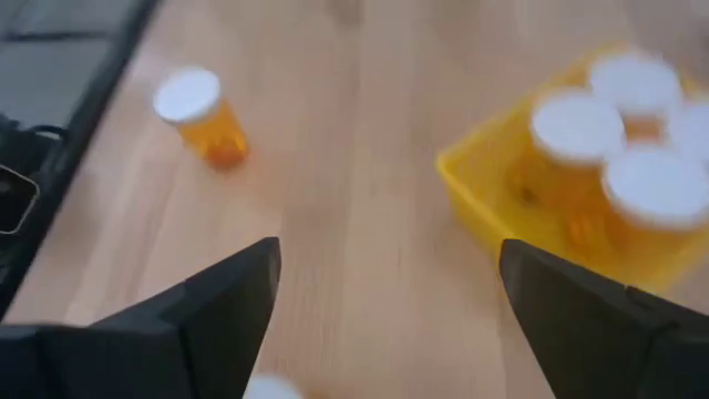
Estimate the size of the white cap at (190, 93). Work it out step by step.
Physical span: about 4.6 cm
Opposite edges: (155, 111), (219, 80)
Span in the image = sqrt((219 - 155)^2 + (111 - 80)^2) = 71 px
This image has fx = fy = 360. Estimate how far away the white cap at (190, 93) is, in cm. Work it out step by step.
Distance from the camera = focal length * physical span / span in the image = 360 * 4.6 / 71 = 23.3 cm
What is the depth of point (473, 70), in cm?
31.0
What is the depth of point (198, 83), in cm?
24.1
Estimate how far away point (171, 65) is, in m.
0.355
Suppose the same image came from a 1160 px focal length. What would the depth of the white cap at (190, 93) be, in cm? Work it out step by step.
Distance from the camera = focal length * physical span / span in the image = 1160 * 4.6 / 71 = 75.2 cm
